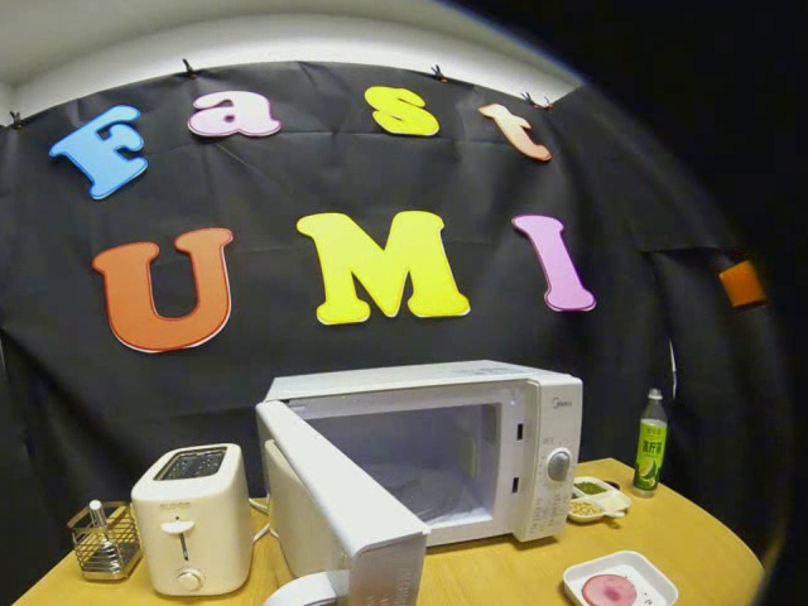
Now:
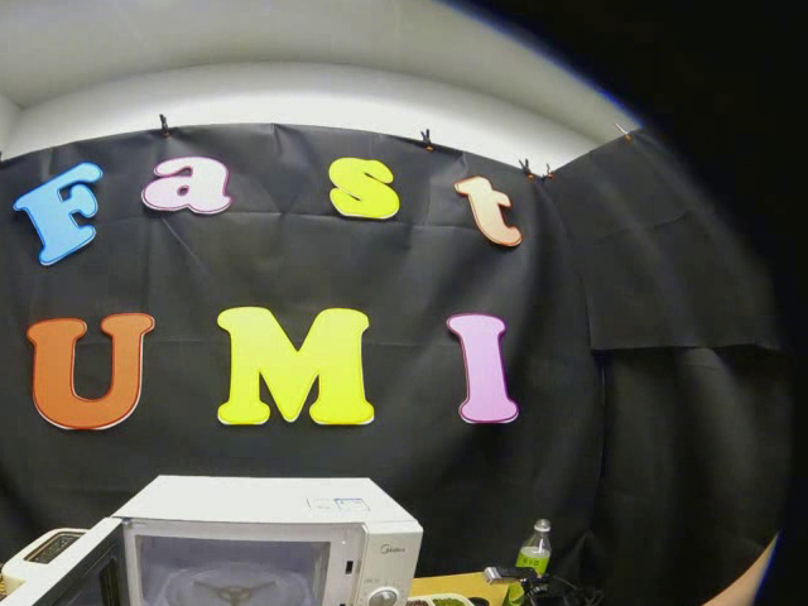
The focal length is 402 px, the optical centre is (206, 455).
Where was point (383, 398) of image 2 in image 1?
[473, 290]
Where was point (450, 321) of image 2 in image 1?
[514, 221]
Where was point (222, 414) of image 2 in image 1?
[322, 315]
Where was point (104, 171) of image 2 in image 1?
[139, 110]
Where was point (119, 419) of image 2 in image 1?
[213, 332]
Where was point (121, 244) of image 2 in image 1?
[178, 170]
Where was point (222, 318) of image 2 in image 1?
[302, 225]
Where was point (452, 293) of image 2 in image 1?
[509, 197]
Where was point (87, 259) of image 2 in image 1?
[144, 187]
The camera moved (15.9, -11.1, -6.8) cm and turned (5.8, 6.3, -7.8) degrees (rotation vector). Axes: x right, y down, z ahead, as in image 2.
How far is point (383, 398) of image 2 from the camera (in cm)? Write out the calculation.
Match in image 1: (473, 290)
Lens distortion: too large to triangulate
Depth ~ 86.8 cm
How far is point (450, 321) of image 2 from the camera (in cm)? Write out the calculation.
Match in image 1: (514, 221)
Lens distortion: too large to triangulate
Depth ~ 80.0 cm
